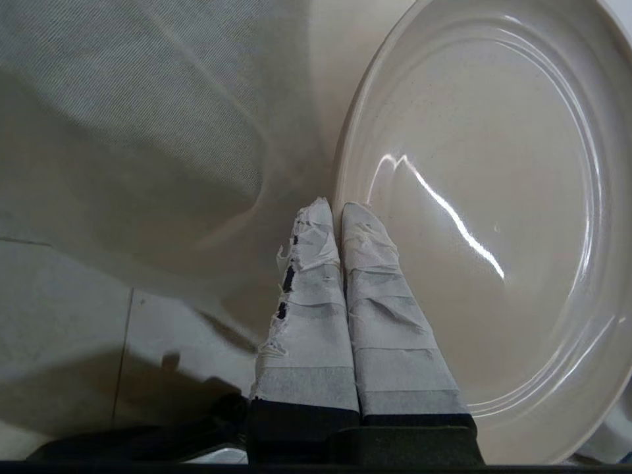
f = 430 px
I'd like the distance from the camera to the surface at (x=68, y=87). Approx. 16.4 cm.
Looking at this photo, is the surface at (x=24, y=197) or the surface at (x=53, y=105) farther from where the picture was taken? The surface at (x=24, y=197).
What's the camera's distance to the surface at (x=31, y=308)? Approx. 56.0 cm.
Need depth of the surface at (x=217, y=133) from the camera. Approx. 19.2 cm.
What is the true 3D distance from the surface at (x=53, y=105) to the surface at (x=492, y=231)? Approx. 19.1 cm.
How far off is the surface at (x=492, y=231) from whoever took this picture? Approx. 19.3 cm.
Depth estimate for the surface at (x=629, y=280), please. Approx. 21.6 cm.
